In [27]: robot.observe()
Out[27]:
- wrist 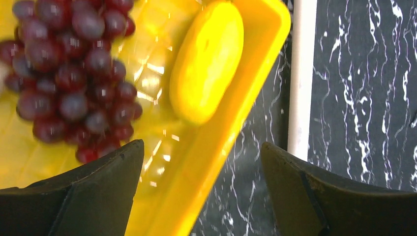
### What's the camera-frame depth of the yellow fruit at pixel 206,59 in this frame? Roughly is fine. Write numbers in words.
one hundred seventy-eight millimetres

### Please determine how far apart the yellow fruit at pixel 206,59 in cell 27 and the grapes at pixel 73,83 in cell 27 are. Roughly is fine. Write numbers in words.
one hundred two millimetres

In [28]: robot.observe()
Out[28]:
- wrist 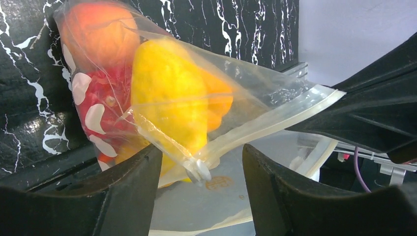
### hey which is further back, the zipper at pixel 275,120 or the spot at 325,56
the spot at 325,56

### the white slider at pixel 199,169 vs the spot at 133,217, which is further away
the white slider at pixel 199,169

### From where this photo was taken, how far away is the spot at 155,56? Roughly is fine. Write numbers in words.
one hundred fifty-four millimetres

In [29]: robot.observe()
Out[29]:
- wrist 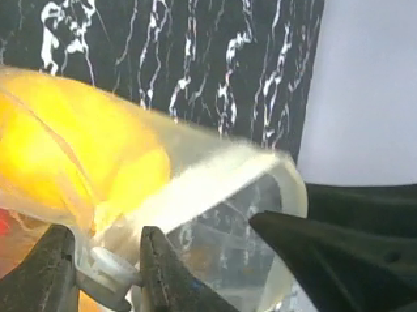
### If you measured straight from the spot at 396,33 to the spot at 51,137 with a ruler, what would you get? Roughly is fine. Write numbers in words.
eight hundred thirty-four millimetres

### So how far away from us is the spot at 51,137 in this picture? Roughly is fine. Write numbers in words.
one hundred fifty-nine millimetres

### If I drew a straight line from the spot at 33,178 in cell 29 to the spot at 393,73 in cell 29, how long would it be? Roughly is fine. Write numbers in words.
eight hundred twenty-two millimetres

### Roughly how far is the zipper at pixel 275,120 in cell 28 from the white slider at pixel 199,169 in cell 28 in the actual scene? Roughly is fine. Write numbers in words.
fifty-nine millimetres

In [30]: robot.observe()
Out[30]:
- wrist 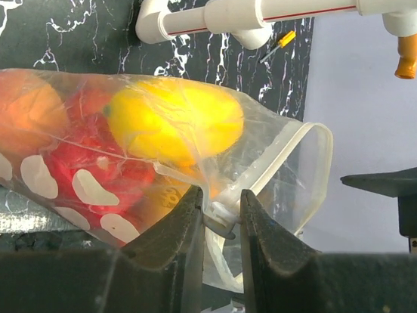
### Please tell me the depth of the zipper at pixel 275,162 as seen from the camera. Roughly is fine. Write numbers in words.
one hundred fifty-six millimetres

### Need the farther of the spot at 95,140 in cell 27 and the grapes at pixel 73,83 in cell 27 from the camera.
the spot at 95,140 in cell 27

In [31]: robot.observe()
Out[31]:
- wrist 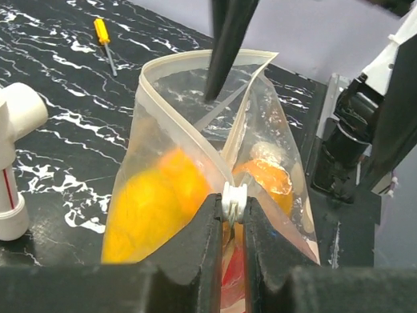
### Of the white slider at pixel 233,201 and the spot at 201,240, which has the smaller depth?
the spot at 201,240

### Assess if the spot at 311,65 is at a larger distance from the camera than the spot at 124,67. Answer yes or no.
yes

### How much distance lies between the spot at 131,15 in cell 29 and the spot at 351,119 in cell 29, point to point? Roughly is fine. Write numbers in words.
four hundred ninety-five millimetres

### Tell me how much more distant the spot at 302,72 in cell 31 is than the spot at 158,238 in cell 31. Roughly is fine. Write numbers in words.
six hundred twenty-six millimetres

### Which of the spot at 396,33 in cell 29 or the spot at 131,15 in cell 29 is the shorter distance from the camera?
the spot at 131,15 in cell 29

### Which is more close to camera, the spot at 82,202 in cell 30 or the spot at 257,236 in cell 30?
the spot at 257,236 in cell 30

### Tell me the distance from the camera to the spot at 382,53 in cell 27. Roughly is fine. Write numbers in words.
three hundred forty-two millimetres

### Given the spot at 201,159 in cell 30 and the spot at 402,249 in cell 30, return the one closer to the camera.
the spot at 201,159 in cell 30

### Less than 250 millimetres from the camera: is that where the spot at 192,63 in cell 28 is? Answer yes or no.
yes

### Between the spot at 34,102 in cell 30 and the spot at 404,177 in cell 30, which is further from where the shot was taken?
the spot at 404,177 in cell 30

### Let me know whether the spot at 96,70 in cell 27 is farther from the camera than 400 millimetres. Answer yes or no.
no

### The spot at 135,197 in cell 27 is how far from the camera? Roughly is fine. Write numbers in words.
two hundred twenty-nine millimetres

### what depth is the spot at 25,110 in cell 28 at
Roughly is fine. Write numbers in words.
two hundred thirty millimetres

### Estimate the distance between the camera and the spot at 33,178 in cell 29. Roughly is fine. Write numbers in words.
one hundred fifty-two millimetres

